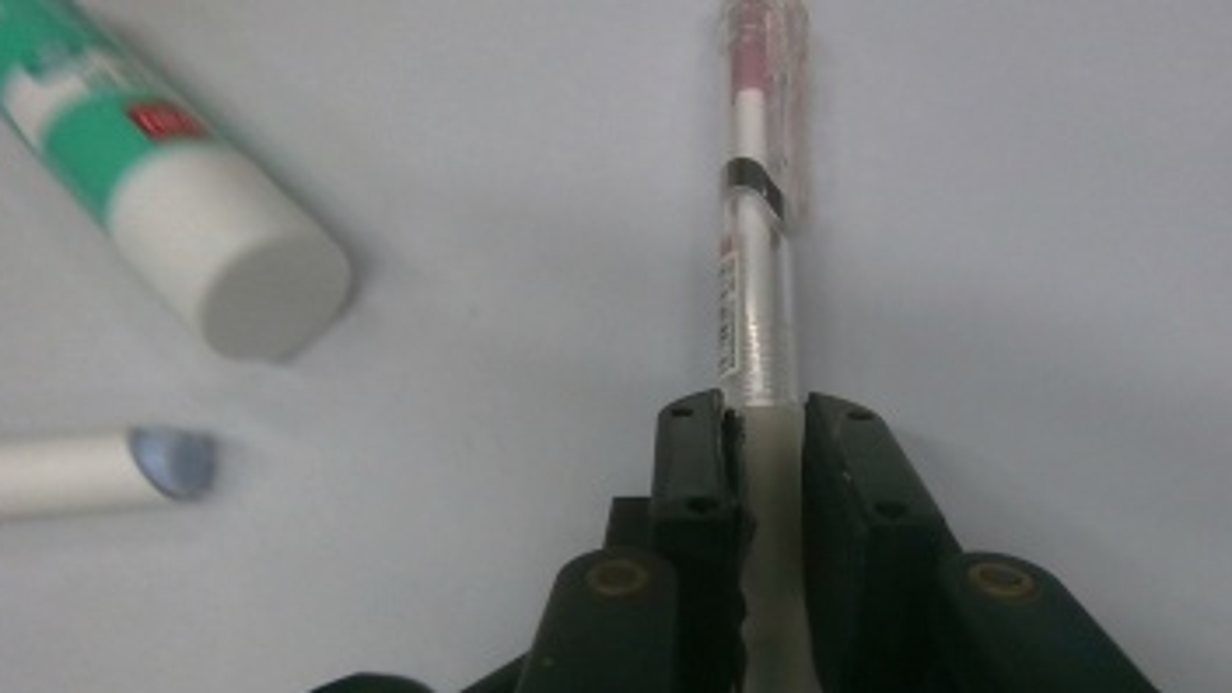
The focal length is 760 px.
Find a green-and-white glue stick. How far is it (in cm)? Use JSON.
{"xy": [243, 264], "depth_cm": 11.1}
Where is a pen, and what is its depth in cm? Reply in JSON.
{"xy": [768, 208], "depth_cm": 10.0}
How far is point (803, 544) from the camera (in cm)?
8.9
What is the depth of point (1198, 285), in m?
0.128
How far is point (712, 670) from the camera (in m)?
0.079
